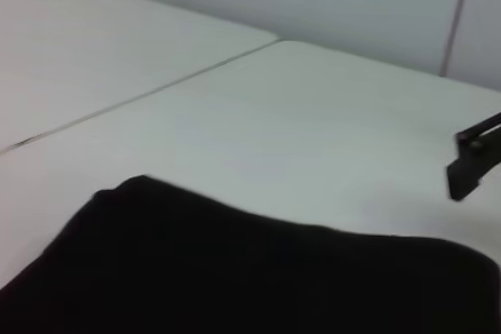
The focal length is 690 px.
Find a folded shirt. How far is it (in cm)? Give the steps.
Pixel: (241, 283)
Endpoints: (33, 260), (493, 260)
Apparent span = 493 - 33 = 460 px
True span ~ 25.4 cm
Distance = focal length * true span / apparent span = 690 * 25.4 / 460 = 38.1 cm
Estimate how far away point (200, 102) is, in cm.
62.3
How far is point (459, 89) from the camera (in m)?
0.773
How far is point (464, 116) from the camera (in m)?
0.689
